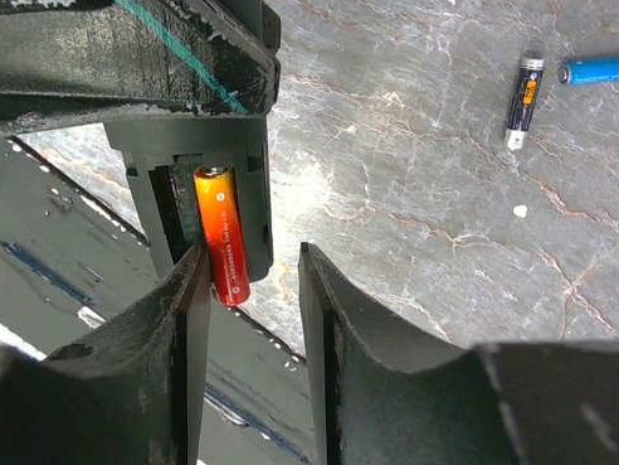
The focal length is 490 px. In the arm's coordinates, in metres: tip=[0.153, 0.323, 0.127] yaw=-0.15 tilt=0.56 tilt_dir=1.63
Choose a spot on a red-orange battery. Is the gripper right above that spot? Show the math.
Red-orange battery: pixel (211, 180)
Spot straight below the gripper: (254, 253)
Offset right in the image ≈ -0.007 m
Offset up in the image ≈ 0.028 m
Image right, in the arm's axes = (cos(yaw), sin(yaw)) = (cos(-0.15), sin(-0.15)) = (0.989, -0.149)
Image up, in the arm's axes = (-sin(yaw), cos(yaw)) = (0.149, 0.989)
Move = offset right × image right + offset up × image up = -0.007 × (0.989, -0.149) + 0.028 × (0.149, 0.989) = (-0.003, 0.029) m
Goal = tip + move = (0.153, 0.323) + (-0.003, 0.029) = (0.150, 0.352) m
Length of the move = √((-0.003)² + 0.029²) = 0.029 m
Lined up (within 0.02 m)? 0.029 ≥ 0.02, so no
